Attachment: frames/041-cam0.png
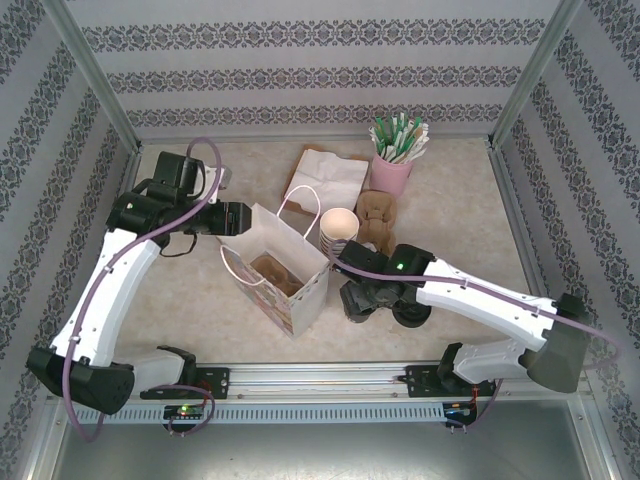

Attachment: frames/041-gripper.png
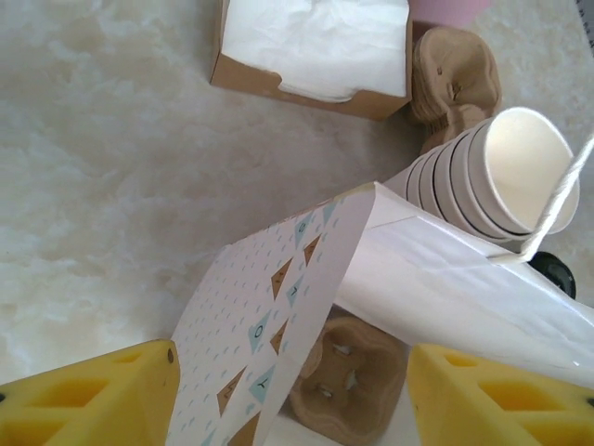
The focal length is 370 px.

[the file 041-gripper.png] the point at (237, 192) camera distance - 37.0 centimetres.
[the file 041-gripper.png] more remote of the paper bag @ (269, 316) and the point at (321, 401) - The point at (321, 401).
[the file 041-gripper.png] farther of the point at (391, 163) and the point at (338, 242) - The point at (391, 163).
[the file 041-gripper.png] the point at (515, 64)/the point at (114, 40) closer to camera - The point at (114, 40).
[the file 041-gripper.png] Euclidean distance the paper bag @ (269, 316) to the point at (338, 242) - 4.0 centimetres.
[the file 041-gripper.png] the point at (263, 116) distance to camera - 39.0 centimetres.
